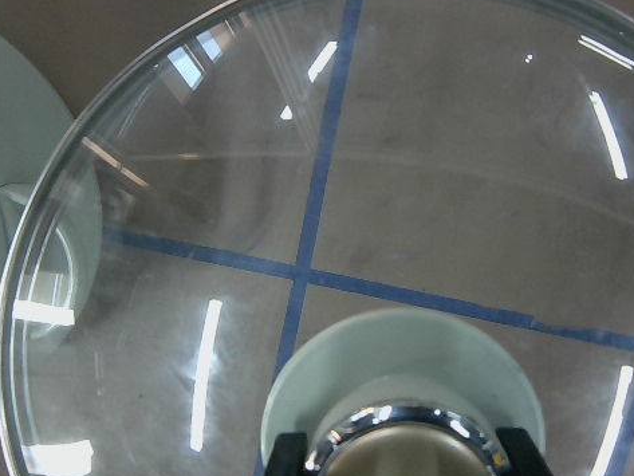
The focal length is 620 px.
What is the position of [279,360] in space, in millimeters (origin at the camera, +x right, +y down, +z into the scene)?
(-23, 77, 393)

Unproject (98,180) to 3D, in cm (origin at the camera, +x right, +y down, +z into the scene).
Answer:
(-7.2, -1.9, 21.0)

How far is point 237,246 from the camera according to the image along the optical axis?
0.378 m

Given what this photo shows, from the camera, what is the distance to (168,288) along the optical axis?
0.318 metres

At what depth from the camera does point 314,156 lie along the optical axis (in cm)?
34.2

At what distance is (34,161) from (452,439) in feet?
0.872

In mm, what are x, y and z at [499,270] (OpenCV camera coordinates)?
(116, 21, 389)

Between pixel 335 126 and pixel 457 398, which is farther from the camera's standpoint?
pixel 335 126

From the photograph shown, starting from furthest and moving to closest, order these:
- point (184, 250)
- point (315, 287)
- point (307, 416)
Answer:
point (315, 287)
point (184, 250)
point (307, 416)

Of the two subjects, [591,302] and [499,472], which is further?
[591,302]

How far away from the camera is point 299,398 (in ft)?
0.510

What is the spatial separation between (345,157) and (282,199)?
0.050 metres

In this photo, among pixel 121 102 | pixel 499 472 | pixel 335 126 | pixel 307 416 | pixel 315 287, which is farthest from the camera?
pixel 315 287

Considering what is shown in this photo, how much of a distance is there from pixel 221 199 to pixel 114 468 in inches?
6.70

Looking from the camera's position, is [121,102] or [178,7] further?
[178,7]

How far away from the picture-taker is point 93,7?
0.382 meters

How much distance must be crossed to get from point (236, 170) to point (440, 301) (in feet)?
0.509

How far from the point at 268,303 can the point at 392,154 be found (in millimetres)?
125

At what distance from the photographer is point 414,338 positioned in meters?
0.151

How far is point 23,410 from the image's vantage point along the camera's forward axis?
0.202 meters

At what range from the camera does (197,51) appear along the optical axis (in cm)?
19.2

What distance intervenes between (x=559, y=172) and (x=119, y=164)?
0.219 metres

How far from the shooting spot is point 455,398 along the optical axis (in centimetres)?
13.9
